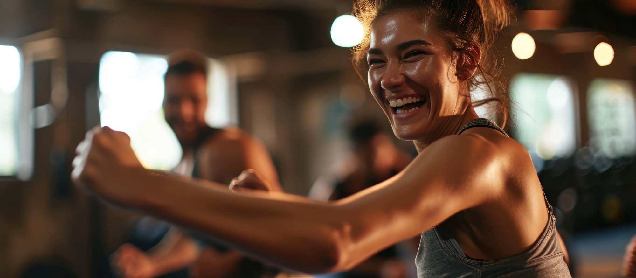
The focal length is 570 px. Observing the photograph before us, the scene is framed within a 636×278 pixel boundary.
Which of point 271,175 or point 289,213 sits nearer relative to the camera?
point 289,213

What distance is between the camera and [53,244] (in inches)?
212

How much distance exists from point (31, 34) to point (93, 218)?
1.86 meters

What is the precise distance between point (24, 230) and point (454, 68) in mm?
5330

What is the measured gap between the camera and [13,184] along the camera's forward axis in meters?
5.30

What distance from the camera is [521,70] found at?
808 centimetres

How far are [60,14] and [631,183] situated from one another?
8.28 m

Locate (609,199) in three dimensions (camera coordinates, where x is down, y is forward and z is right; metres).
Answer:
(0.91, 8.51, 4.37)

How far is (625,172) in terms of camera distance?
28.9ft

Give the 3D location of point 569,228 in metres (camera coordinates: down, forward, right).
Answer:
(0.83, 5.26, 2.34)

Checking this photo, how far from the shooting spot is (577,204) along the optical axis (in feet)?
26.7

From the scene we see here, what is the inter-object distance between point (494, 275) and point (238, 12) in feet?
21.1

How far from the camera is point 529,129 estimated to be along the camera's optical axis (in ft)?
29.2

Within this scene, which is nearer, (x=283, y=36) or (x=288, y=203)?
(x=288, y=203)

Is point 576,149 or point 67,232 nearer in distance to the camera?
point 67,232

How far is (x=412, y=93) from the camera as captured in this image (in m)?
1.00

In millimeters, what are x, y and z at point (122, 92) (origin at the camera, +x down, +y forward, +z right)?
(-474, 5762, -1984)

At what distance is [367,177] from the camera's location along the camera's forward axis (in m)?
3.19

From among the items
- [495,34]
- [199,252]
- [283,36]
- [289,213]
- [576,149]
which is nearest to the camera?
[289,213]

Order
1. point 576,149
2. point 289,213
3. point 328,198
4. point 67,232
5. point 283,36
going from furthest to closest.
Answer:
point 576,149
point 283,36
point 67,232
point 328,198
point 289,213

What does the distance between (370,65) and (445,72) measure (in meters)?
0.14

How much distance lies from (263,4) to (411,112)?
6.21 metres

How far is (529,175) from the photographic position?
91cm
